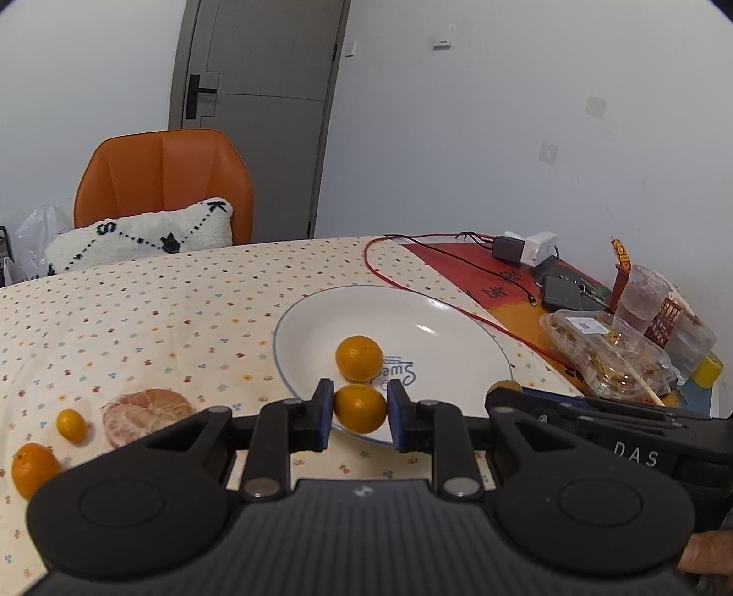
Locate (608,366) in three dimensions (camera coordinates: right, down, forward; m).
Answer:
(0.261, 0.064, 0.288)

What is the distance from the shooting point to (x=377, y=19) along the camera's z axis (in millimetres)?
1210

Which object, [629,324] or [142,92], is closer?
[629,324]

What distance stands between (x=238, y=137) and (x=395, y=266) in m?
1.482

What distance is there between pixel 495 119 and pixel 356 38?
1.055 metres

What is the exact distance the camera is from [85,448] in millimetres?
171

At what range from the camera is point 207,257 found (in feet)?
1.484

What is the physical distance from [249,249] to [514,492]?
0.502m

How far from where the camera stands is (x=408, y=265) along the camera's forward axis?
52.9 cm

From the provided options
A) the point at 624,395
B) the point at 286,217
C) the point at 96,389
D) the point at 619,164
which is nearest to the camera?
the point at 96,389

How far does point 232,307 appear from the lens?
13.98 inches

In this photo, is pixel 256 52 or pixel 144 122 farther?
pixel 256 52

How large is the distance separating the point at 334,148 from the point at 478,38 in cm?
104.7

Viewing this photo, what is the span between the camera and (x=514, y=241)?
0.608 m

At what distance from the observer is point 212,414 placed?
0.093 meters

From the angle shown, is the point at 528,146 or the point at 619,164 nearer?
the point at 619,164

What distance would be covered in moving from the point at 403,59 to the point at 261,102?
783 millimetres

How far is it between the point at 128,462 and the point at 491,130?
3.687 feet

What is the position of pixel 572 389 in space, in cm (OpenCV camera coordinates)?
(22.9, 9.1, 31.1)

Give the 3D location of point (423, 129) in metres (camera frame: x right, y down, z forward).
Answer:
(0.233, -0.665, 1.152)

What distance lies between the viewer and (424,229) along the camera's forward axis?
1251mm

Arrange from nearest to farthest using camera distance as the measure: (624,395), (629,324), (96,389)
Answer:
(96,389) < (624,395) < (629,324)

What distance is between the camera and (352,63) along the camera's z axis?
4.762 feet
